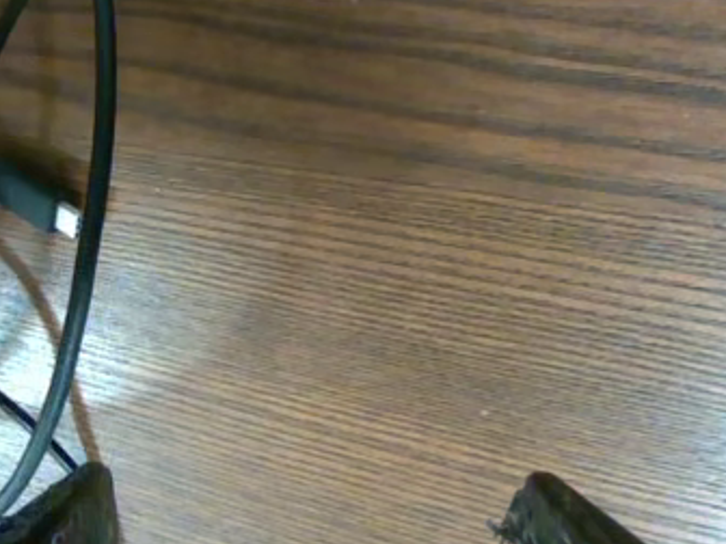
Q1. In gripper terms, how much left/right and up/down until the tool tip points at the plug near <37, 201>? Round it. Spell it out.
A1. Left by seven centimetres and up by one centimetre.

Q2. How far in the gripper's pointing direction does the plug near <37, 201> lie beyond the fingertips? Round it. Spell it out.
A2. Nine centimetres.

